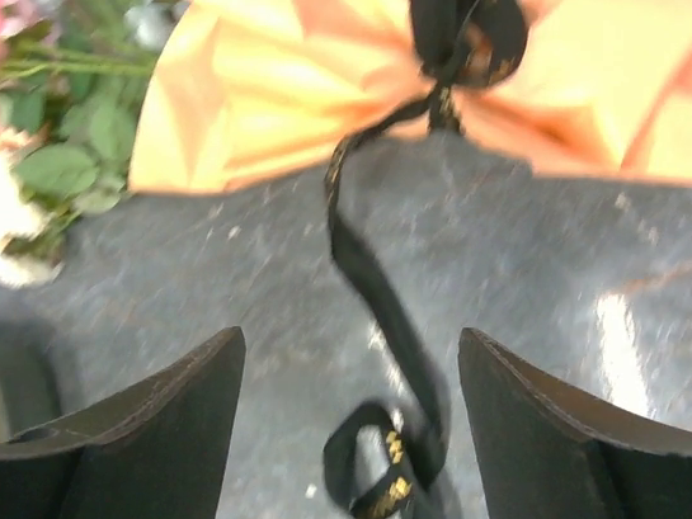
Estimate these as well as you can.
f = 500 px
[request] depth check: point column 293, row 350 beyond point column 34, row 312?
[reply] No
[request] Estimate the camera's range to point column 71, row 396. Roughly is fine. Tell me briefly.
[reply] Roughly 46 centimetres from the viewpoint.
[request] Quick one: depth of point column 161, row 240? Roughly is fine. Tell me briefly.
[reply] 42 centimetres, roughly.
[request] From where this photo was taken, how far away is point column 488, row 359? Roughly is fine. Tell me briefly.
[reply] Point column 488, row 359 sits about 12 centimetres away.
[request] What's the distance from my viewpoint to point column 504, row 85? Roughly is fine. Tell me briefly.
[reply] Around 26 centimetres.
